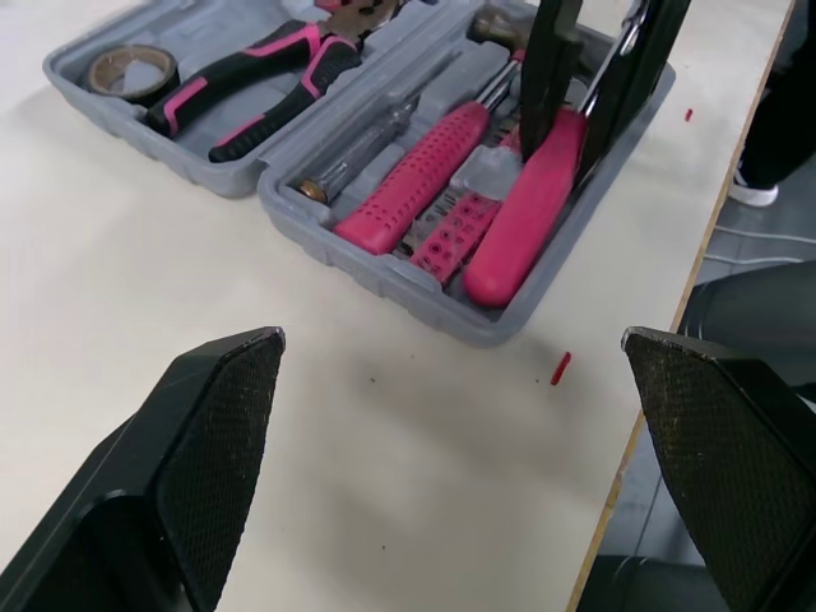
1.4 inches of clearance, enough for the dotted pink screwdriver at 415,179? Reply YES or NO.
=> YES
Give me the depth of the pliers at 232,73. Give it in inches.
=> 9.4 inches.
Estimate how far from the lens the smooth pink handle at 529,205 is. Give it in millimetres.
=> 197 millimetres from the camera.
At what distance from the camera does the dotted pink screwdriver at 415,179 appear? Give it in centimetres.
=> The camera is 21.0 centimetres from the dotted pink screwdriver at 415,179.
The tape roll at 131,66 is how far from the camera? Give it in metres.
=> It's 0.245 metres away.
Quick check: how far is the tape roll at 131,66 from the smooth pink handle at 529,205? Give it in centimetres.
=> Roughly 20.5 centimetres.
